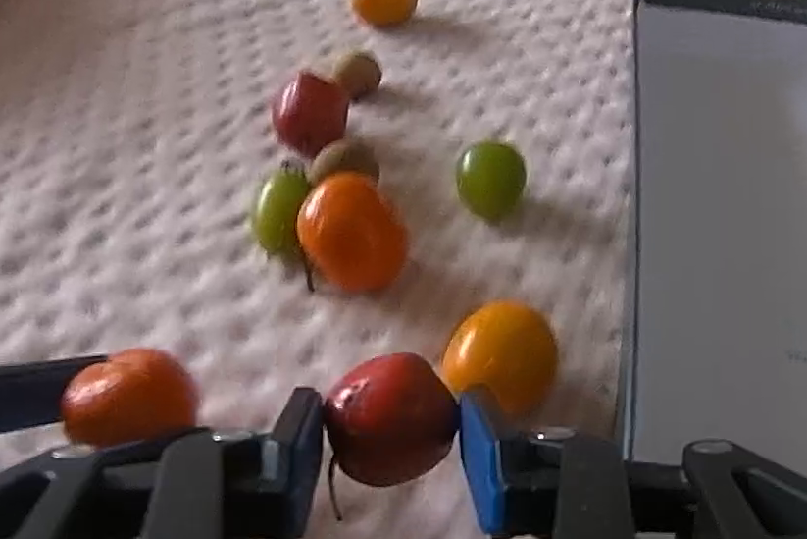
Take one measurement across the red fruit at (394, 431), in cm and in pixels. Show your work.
Real span ≈ 2.5 cm
Edges: (380, 357), (405, 483)
Span in pixels = √((405 - 380)² + (483 - 357)²) = 128 px
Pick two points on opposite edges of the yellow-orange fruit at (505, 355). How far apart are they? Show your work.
Real span ≈ 3.3 cm
Edges: (453, 331), (556, 379)
Span in pixels = √((556 - 453)² + (379 - 331)²) = 114 px
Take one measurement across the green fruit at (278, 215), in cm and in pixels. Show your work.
Real span ≈ 3.6 cm
Edges: (274, 256), (285, 162)
Span in pixels = √((285 - 274)² + (256 - 162)²) = 95 px
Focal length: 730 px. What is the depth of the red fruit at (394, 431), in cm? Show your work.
Depth = focal length · real span / span in pixels = 730 · 2.5 / 128 = 14.3 cm
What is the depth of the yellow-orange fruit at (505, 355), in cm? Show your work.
Depth = focal length · real span / span in pixels = 730 · 3.3 / 114 = 21.1 cm
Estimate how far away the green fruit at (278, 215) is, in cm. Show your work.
Depth = focal length · real span / span in pixels = 730 · 3.6 / 95 = 27.7 cm
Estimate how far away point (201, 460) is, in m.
0.088
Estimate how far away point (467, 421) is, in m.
0.127
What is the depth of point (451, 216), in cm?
27.9
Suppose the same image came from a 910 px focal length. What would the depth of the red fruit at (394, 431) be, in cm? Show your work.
Depth = focal length · real span / span in pixels = 910 · 2.5 / 128 = 17.8 cm
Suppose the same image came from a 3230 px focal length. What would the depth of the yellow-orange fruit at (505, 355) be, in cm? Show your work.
Depth = focal length · real span / span in pixels = 3230 · 3.3 / 114 = 93.5 cm
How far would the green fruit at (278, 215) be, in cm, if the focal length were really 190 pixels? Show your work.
Depth = focal length · real span / span in pixels = 190 · 3.6 / 95 = 7.2 cm
